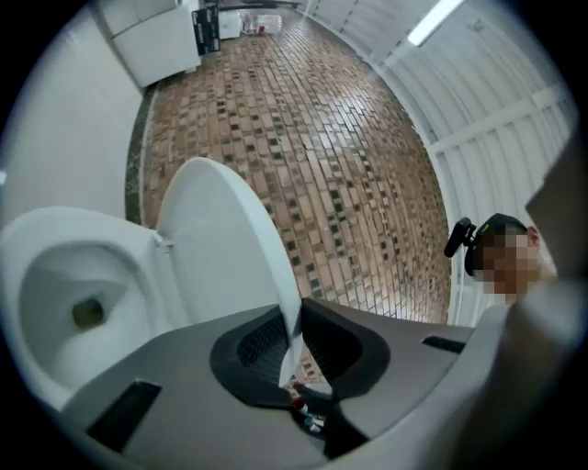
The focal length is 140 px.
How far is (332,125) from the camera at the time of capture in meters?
0.754

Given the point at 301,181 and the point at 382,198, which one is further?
the point at 382,198

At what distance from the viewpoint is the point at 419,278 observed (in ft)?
2.850

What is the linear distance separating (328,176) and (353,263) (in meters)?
0.499

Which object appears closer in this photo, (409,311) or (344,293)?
(344,293)

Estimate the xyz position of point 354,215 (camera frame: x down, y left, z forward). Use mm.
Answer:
(-84, -324, 739)

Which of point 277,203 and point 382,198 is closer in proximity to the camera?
point 277,203

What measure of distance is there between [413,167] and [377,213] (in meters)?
0.700

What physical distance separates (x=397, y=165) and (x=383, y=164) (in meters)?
0.168

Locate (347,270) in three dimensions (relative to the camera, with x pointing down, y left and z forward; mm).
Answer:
(219, -280, 711)

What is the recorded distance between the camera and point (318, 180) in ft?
2.306

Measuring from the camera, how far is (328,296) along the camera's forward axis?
0.679 meters

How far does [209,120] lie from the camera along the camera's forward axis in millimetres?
589

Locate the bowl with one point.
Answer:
(64, 303)

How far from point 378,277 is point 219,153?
1.145 m

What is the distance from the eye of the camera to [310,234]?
67.4 cm

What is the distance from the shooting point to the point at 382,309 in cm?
76.3

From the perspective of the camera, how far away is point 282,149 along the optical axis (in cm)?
67.0
